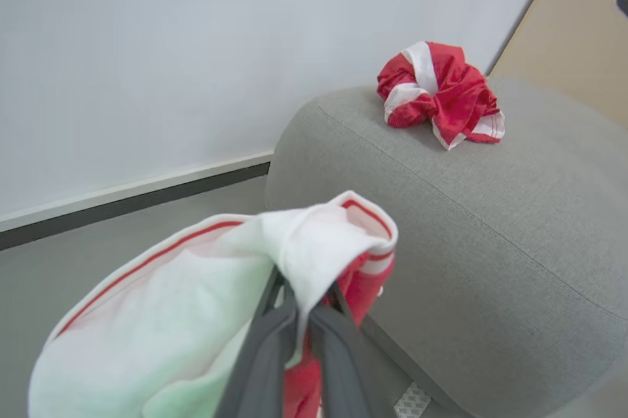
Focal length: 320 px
The real-world width of the garment located at 432,87 is close to 13 centimetres.
The dark baseboard located at 33,234 is at a depth of 55 centimetres.
